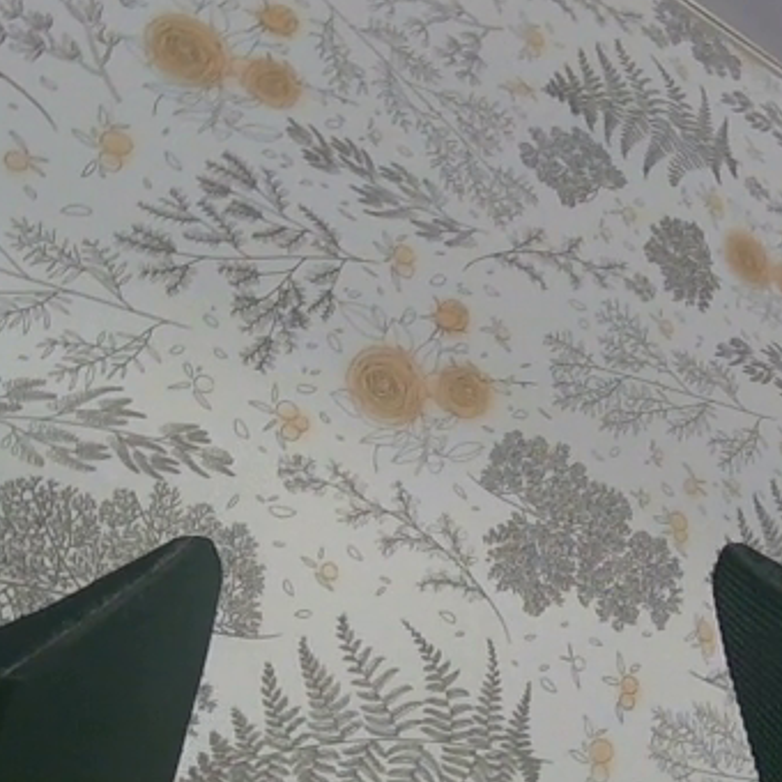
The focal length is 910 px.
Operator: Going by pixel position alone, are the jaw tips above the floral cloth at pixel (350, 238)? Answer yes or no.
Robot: no
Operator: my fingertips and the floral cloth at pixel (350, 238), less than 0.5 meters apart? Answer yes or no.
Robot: yes
